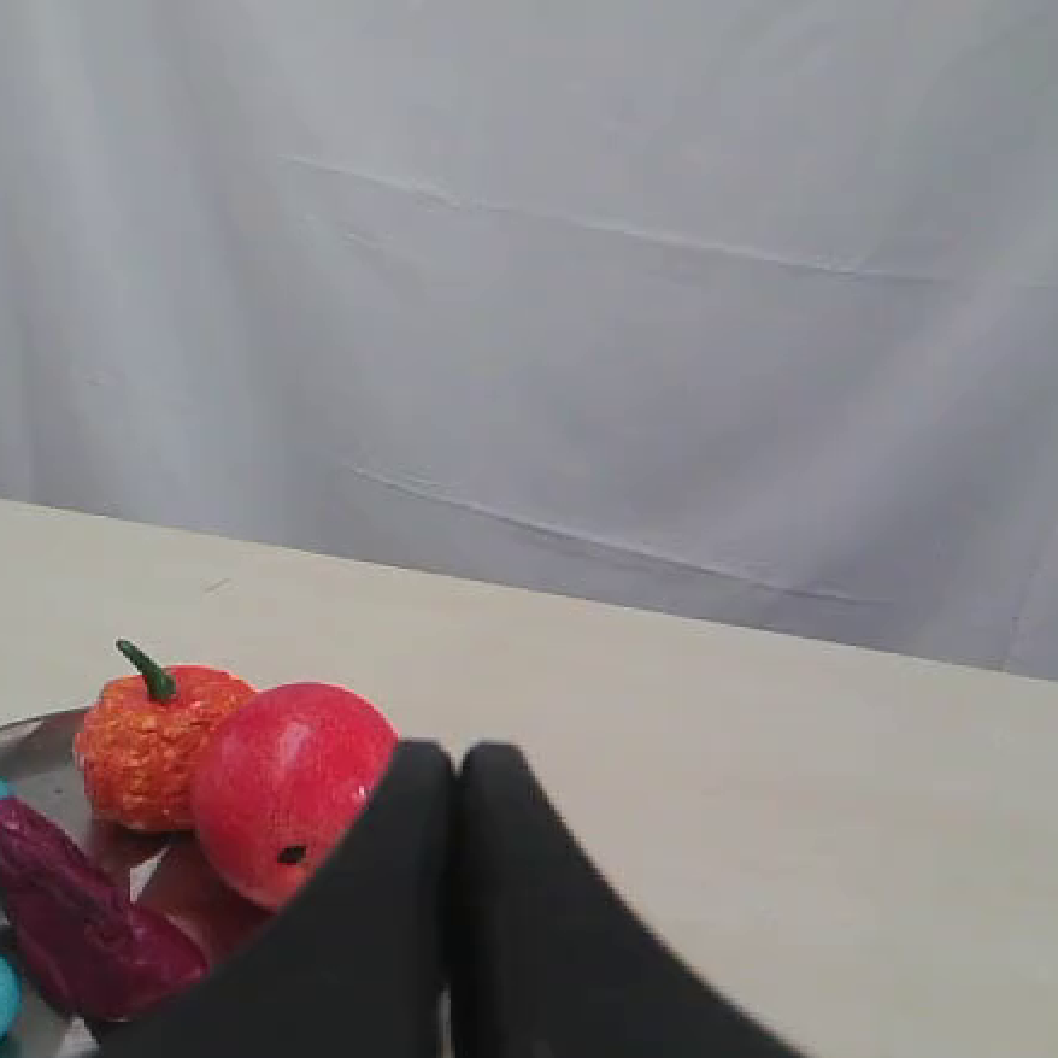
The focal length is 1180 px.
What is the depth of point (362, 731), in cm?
43.6
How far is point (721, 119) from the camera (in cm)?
95.5
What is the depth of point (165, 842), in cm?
47.8
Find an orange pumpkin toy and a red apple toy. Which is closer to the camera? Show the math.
Orange pumpkin toy: pixel (138, 736), depth ≈ 47.3 cm
Red apple toy: pixel (290, 770), depth ≈ 41.5 cm
Compare the depths: 41.5 < 47.3
Closer: red apple toy
